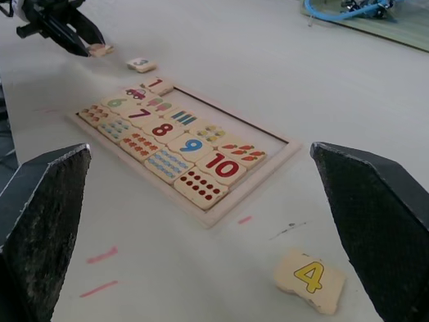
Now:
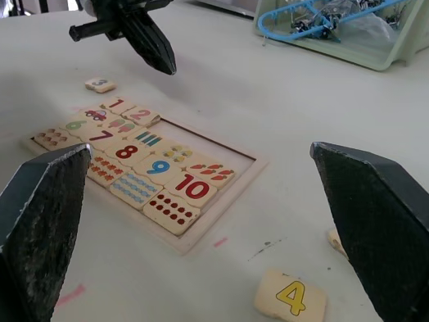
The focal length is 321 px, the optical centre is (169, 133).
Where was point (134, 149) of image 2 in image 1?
[170, 127]
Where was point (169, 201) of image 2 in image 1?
[198, 177]
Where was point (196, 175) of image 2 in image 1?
[227, 155]
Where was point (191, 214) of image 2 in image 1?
[218, 191]
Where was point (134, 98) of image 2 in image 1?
[173, 78]
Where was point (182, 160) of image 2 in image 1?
[214, 139]
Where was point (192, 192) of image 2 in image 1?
[222, 171]
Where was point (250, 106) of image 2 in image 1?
[289, 89]
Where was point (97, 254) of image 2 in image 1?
[130, 221]
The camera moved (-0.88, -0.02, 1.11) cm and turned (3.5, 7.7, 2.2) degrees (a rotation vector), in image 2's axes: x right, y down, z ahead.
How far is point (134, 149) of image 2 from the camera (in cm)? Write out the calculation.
Same point in image 1: (170, 127)
Lens distortion: small
Corrected for the turn = (170, 127) rotated by (-3.5, -7.7, -2.2) degrees = (127, 147)
Disparity in x = 127 - 134 = -7 px, too small to triangulate
Estimated depth: about 29.3 cm
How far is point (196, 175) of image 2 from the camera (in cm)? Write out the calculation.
Same point in image 1: (227, 155)
Lens distortion: small
Corrected for the turn = (227, 155) rotated by (-3.5, -7.7, -2.2) degrees = (185, 173)
Disparity in x = 185 - 196 = -11 px
Pixels from centre = 185 - 169 = 16 px
Depth = (focal length * move right - pixels from centre * move ahead) / disparity = (321 * (-0.88) - 16 * 1.11) / (-11) = (-282.48 - 17.76) / (-11) = -300.24 / (-11) = 27.3 cm
